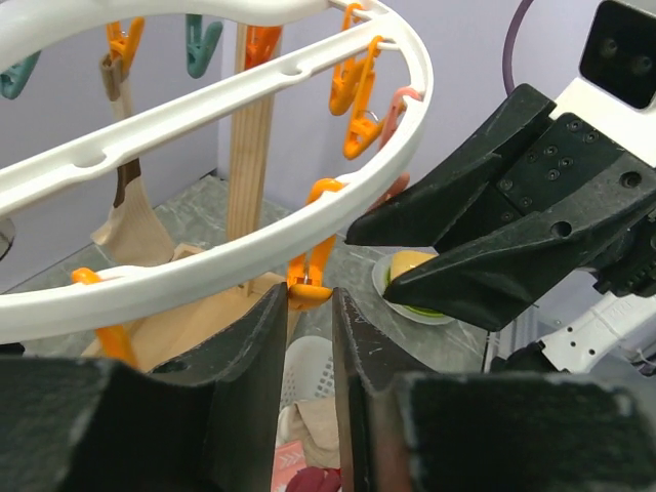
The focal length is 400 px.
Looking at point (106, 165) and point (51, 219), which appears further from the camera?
point (51, 219)

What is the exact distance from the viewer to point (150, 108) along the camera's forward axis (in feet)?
2.321

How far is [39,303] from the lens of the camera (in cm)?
10.2

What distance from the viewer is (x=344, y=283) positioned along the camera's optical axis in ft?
2.549

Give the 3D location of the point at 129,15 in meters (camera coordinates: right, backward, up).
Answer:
(-0.098, -0.197, 0.116)

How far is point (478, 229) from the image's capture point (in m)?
0.228

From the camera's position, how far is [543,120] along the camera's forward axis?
203mm

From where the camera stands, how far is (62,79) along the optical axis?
548 mm

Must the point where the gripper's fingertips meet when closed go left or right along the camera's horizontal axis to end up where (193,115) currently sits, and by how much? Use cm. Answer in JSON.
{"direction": "left", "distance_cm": 5.0}

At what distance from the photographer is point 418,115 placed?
17.2 cm

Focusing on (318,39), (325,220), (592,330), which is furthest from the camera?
(318,39)

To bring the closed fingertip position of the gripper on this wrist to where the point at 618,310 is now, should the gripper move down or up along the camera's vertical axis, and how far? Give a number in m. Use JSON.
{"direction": "down", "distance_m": 0.058}

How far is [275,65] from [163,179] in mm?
705

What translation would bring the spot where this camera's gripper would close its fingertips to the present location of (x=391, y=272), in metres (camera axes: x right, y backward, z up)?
(0.127, -0.607, -0.026)

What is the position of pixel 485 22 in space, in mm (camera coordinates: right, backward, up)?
(243, -607, 347)

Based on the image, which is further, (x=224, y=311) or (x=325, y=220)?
(x=224, y=311)

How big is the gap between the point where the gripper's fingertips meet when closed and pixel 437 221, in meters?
0.101

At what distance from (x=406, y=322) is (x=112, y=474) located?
0.720 metres

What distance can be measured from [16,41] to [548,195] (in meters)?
0.254

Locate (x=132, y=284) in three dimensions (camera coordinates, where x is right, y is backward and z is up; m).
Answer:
(-0.052, -0.107, -0.010)

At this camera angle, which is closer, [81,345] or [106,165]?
[106,165]

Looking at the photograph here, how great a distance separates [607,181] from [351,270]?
646 millimetres

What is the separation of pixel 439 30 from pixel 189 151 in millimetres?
543

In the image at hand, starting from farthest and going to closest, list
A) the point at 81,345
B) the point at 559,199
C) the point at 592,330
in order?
1. the point at 81,345
2. the point at 592,330
3. the point at 559,199

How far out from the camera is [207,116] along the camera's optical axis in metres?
0.168

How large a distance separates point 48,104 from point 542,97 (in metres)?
0.620

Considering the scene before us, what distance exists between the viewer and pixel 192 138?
33.58 inches
